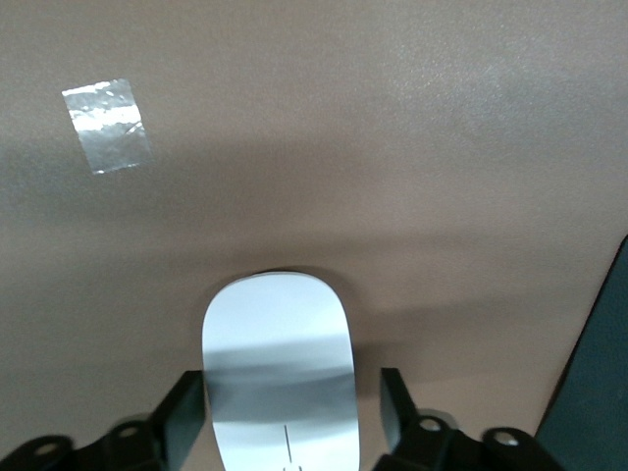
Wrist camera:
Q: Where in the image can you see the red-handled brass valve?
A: The camera can't see the red-handled brass valve from here.
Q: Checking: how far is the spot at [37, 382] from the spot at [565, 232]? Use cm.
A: Looks like 23.5 centimetres.
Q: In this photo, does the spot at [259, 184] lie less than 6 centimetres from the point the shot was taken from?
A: Nope
